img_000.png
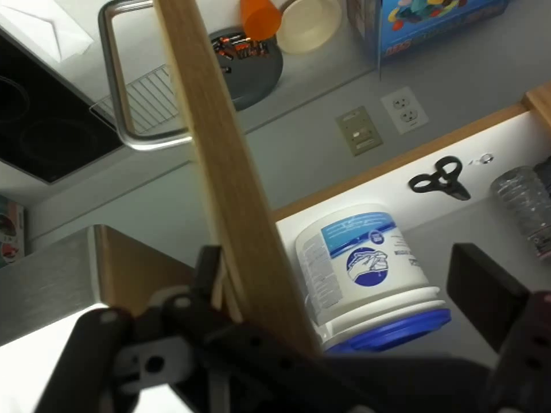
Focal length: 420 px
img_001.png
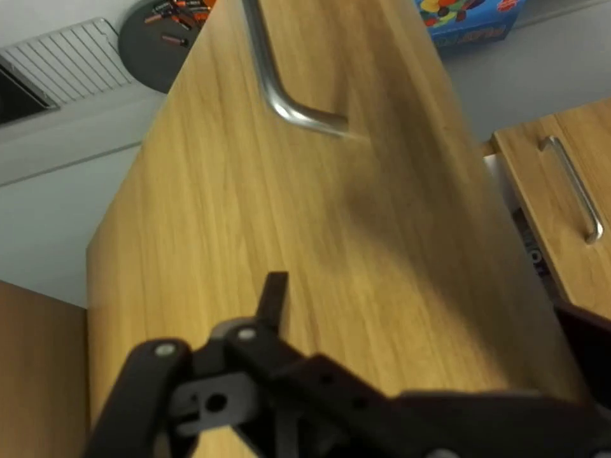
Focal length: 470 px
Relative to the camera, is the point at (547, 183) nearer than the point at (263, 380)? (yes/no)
no
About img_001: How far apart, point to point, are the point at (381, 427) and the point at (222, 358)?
around 4.9 cm
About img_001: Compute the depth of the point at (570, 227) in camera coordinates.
around 42.7 cm
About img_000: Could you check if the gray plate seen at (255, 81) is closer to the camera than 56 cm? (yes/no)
no
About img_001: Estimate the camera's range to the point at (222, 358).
around 11.4 cm
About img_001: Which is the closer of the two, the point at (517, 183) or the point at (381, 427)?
the point at (381, 427)
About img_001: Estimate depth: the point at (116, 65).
around 87.3 cm
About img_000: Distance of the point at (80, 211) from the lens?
around 113.1 cm
